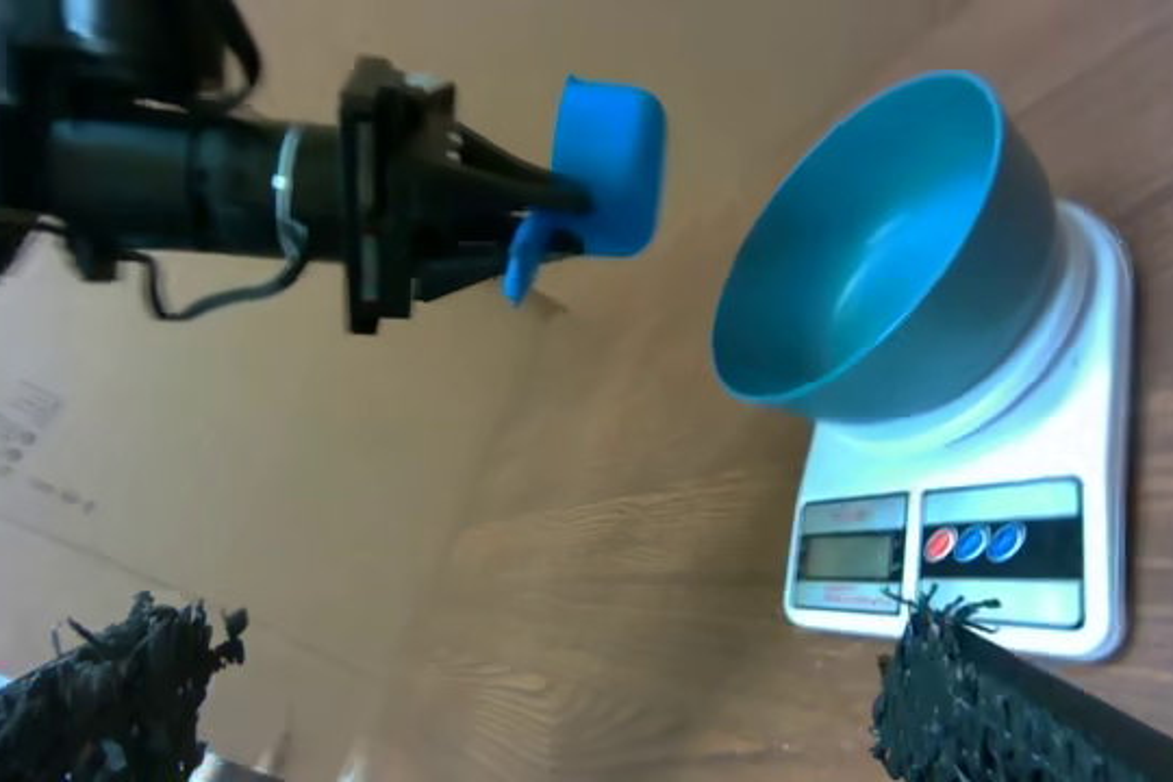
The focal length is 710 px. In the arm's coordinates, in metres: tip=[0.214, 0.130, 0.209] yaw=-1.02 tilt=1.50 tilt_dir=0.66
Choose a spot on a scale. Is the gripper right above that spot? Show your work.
Scale: pixel (961, 498)
Where the gripper would land: below the image
Offset right in the image ~ -0.001 m
Offset up in the image ~ 0.164 m
Image right, in the arm's axes = (cos(yaw), sin(yaw)) = (cos(-1.02), sin(-1.02)) = (0.523, -0.852)
Image up, in the arm's axes = (-sin(yaw), cos(yaw)) = (0.852, 0.523)
Move = offset right * image right + offset up * image up = -0.001 * (0.523, -0.852) + 0.164 * (0.852, 0.523) = (0.139, 0.087) m
Target = tip + move = (0.214, 0.130) + (0.139, 0.087) = (0.353, 0.217) m
Distance to move = sqrt(0.139**2 + 0.087**2) = 0.164 m
Lined up (within 0.02 m)? 0.164 >= 0.02, so no
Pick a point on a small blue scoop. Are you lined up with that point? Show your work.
Small blue scoop: pixel (609, 133)
Where the gripper would land: below the image
Offset right in the image ~ 0.021 m
Offset up in the image ~ 0.263 m
Image right, in the arm's axes = (cos(yaw), sin(yaw)) = (cos(-1.02), sin(-1.02)) = (0.523, -0.852)
Image up, in the arm's axes = (-sin(yaw), cos(yaw)) = (0.852, 0.523)
Move = offset right * image right + offset up * image up = 0.021 * (0.523, -0.852) + 0.263 * (0.852, 0.523) = (0.235, 0.120) m
Target = tip + move = (0.214, 0.130) + (0.235, 0.120) = (0.449, 0.250) m
Distance to move = sqrt(0.235**2 + 0.120**2) = 0.264 m
Lined up (within 0.02 m)? 0.264 >= 0.02, so no
